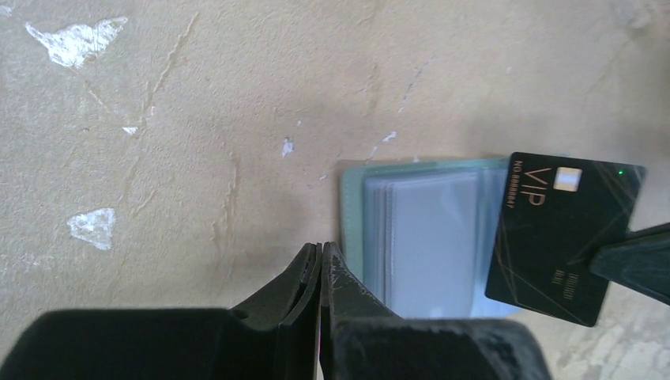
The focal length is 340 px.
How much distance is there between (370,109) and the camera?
170mm

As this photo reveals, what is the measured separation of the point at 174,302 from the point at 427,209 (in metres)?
0.129

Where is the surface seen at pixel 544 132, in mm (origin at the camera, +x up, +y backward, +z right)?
(39, -217, 132)

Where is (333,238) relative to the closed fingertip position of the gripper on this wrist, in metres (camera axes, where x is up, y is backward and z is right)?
(0.002, -0.027, 0.004)

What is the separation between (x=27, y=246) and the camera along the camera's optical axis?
0.422 ft

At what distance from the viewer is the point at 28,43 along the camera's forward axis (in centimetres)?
11.9

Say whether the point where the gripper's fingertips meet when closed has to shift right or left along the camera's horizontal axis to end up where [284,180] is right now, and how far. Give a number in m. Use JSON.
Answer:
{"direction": "left", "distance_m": 0.018}

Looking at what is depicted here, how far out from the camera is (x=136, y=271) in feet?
0.472

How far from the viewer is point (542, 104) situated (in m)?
0.212

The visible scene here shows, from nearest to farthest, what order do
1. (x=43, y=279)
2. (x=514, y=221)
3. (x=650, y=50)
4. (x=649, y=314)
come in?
(x=43, y=279), (x=514, y=221), (x=650, y=50), (x=649, y=314)

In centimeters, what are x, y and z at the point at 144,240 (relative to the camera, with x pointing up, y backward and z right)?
(-2.0, -14.3, -8.3)

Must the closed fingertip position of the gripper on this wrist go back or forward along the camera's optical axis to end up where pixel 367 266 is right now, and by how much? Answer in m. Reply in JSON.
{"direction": "forward", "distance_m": 0.027}

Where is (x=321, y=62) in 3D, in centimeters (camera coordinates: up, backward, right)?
(6.1, -15.8, -0.8)

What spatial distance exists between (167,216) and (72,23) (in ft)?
0.258

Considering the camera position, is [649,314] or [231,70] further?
[649,314]

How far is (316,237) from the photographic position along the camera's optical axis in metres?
0.171

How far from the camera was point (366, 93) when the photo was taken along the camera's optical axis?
168 mm

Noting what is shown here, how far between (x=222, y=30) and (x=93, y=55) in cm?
4.9

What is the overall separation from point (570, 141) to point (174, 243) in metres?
0.247

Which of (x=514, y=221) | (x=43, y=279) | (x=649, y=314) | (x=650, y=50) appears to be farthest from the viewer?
(x=649, y=314)

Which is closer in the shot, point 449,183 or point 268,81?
point 268,81

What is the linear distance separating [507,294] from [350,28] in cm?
16.1

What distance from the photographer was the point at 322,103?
0.528 feet

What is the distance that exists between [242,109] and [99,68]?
5.4 centimetres

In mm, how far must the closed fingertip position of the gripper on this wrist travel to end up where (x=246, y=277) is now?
42

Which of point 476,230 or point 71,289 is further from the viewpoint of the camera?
point 476,230

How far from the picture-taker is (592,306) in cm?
16.5
